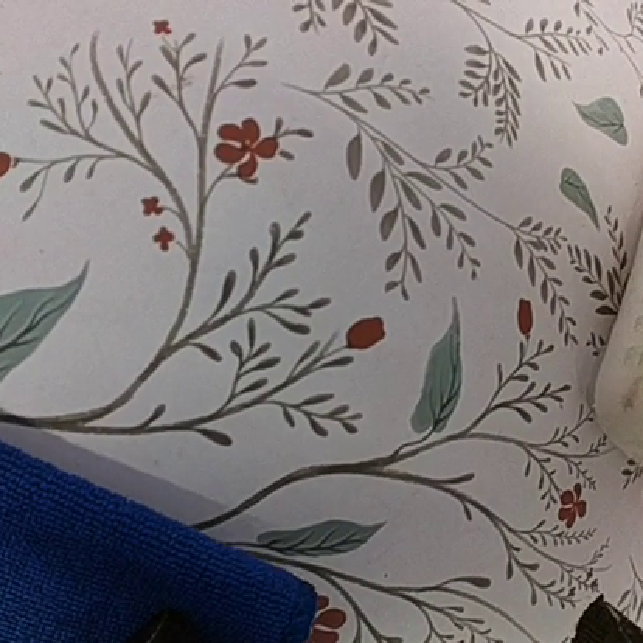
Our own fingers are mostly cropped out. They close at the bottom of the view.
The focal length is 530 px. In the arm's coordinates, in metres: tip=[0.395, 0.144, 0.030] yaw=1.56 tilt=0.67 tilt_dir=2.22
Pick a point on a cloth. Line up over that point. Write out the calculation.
Cloth: at (19, 570)
Where the gripper would land: (327, 595)
Error right in the picture ≈ -0.064 m
Error up in the picture ≈ 0.017 m
Picture right, in the arm's axes = (cos(yaw), sin(yaw)) = (cos(1.56), sin(1.56)) = (0.011, 1.000)
Picture up, in the arm's axes = (-sin(yaw), cos(yaw)) = (-1.000, 0.011)
Move = error right · picture right + error up · picture up = -0.064 · (0.011, 1.000) + 0.017 · (-1.000, 0.011) = (-0.018, -0.064) m
Goal = tip + move = (0.395, 0.144) + (-0.018, -0.064) = (0.377, 0.080) m
Distance to move = √((-0.018)² + (-0.064)²) = 0.066 m
Already lined up (within 0.02 m)? 0.066 ≥ 0.02, so no
